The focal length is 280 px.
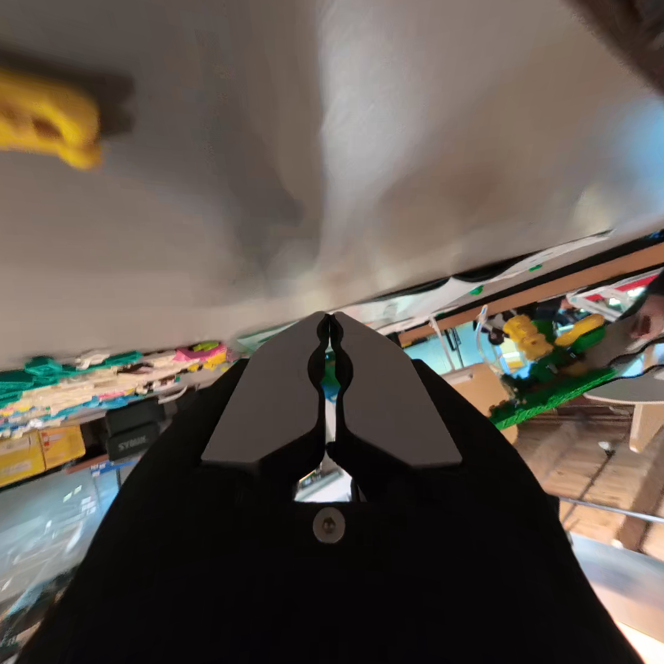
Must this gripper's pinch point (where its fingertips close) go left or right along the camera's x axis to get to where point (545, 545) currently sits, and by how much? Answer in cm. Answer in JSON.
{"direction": "right", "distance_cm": 3.9}

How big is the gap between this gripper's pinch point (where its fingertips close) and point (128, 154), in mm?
106

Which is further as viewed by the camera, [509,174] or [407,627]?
[509,174]

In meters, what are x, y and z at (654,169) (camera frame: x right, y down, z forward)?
(0.162, -0.082, 0.140)

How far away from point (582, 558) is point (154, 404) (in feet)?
9.332

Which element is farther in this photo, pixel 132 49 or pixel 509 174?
pixel 509 174

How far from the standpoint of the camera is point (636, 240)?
0.483m

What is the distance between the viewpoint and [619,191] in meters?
0.159

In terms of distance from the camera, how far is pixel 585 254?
17.76 inches

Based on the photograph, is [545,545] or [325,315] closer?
[545,545]

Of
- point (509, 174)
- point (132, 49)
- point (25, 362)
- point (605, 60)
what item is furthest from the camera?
point (25, 362)

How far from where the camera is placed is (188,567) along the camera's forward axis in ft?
0.146

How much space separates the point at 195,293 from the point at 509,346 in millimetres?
1068

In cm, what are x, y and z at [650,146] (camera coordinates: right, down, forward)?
(12.6, -7.4, 11.0)

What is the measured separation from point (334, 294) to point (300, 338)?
0.085m

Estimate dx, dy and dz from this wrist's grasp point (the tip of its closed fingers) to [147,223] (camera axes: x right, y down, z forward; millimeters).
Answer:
(-42, -16, -81)

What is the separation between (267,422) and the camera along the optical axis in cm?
7.3

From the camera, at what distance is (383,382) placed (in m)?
0.086

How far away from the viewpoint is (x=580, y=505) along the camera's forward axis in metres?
3.479

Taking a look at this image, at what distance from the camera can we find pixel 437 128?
63 millimetres

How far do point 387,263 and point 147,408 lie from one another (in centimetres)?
51.3

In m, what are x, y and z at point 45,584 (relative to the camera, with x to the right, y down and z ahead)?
(-2.758, 2.433, 2.679)

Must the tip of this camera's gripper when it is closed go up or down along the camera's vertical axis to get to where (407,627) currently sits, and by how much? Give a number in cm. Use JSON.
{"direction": "down", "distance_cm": 5.0}

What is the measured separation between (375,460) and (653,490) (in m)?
5.169

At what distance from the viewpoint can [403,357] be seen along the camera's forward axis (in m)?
0.096

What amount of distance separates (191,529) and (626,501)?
513.4cm

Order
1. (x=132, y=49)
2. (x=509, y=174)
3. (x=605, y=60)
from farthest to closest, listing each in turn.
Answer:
(x=509, y=174) > (x=605, y=60) > (x=132, y=49)
